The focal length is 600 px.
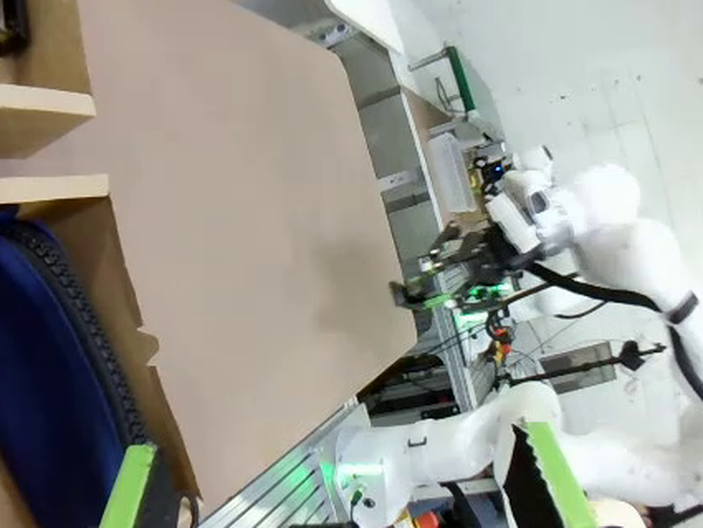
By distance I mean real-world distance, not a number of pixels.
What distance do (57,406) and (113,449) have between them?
0.043 m

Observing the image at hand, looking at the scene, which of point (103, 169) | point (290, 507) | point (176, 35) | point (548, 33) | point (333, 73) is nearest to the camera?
point (103, 169)

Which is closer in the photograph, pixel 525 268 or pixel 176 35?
pixel 176 35

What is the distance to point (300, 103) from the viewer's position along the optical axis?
929 mm

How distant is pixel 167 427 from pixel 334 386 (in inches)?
16.83

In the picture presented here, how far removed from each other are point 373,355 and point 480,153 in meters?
2.059

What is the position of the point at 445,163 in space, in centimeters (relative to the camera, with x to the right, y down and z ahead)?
(35.3, -37.7, 220.3)

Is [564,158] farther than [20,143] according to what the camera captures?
Yes

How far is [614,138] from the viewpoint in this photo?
3344mm

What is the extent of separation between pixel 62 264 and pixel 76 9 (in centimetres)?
20.8

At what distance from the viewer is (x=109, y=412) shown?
333mm

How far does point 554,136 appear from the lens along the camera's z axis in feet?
11.451

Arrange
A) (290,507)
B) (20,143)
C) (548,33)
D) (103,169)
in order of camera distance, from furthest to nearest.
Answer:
(548,33) → (290,507) → (103,169) → (20,143)

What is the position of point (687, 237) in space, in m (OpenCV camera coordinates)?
(1.994, -0.179, 3.184)

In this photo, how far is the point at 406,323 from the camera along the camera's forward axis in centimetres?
112.2

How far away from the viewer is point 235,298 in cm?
64.9

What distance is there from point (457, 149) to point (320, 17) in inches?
36.33

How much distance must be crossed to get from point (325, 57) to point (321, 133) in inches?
8.11

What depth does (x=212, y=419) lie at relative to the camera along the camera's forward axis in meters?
0.561

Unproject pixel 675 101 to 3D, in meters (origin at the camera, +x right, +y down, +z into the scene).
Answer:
(1.956, -0.989, 3.171)

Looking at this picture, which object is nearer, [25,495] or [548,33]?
[25,495]

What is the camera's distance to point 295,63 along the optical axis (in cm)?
95.0

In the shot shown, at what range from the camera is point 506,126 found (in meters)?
3.610
